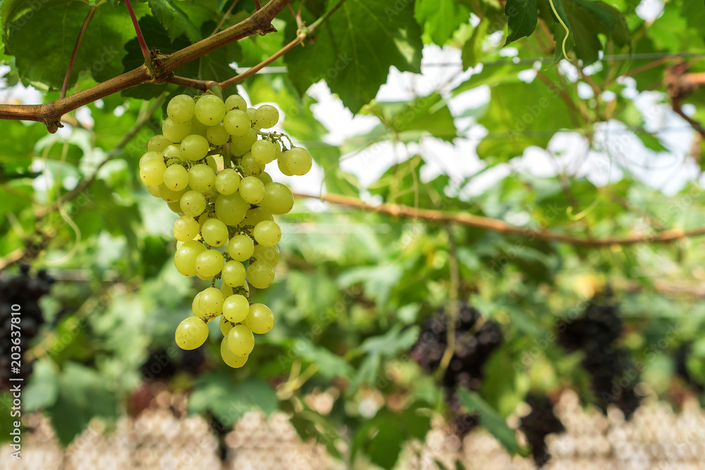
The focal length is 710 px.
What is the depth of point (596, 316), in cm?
128.0
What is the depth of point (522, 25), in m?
0.515
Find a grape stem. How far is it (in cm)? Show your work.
Location: (76, 48)
Edges: (60, 97), (92, 5)
Size in pixels = √((92 − 60)² + (97 − 5)²) = 97 px
Physical size ≈ 7.8 cm
Distance from the camera = focal length × physical size ÷ size in pixels = 710 × 7.8 ÷ 97 = 57.1 cm
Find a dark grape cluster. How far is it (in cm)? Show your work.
Location: (462, 357)
Edges: (460, 305), (460, 435)
Size in pixels = 435 − 305 = 130 px
Physical size ≈ 20.6 cm
Distance from the camera = focal length × physical size ÷ size in pixels = 710 × 20.6 ÷ 130 = 112.5 cm
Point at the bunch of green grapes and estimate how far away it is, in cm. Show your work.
Location: (224, 210)
Edges: (216, 96), (233, 366)
Size in pixels = √((233 − 216)² + (366 − 96)²) = 271 px
Physical size ≈ 18.4 cm
Distance from the camera = focal length × physical size ÷ size in pixels = 710 × 18.4 ÷ 271 = 48.2 cm
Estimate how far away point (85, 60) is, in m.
0.603
